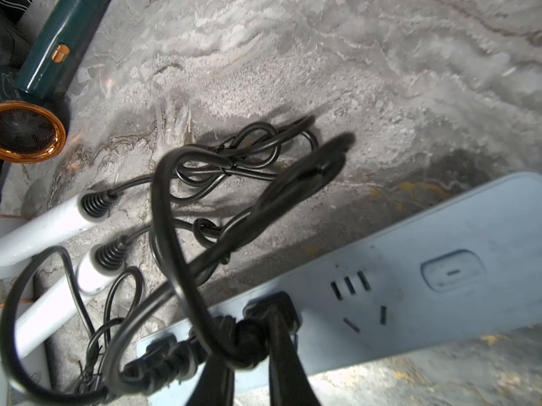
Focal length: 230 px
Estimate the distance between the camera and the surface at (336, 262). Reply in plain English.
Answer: Maybe 101mm.
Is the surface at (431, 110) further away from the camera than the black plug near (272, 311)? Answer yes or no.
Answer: Yes.
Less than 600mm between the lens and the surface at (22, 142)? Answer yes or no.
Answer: Yes.
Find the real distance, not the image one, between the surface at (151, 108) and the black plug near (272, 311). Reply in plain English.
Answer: They're about 194mm apart.
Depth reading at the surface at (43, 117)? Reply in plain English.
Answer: Its depth is about 245mm.
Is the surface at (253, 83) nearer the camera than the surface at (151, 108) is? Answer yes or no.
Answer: Yes.
